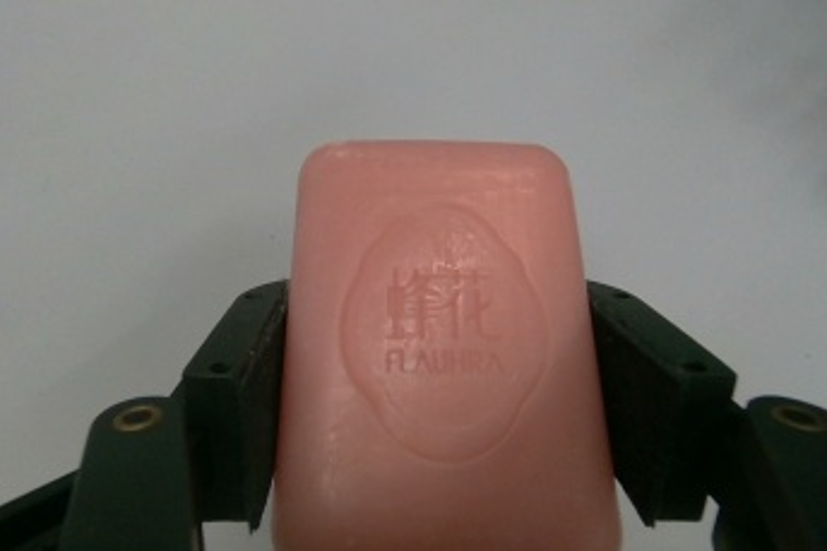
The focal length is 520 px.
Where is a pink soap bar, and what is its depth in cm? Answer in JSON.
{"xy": [443, 465], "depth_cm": 6.8}
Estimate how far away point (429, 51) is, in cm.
21.0
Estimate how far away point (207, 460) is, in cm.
6.8
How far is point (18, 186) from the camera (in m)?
0.176
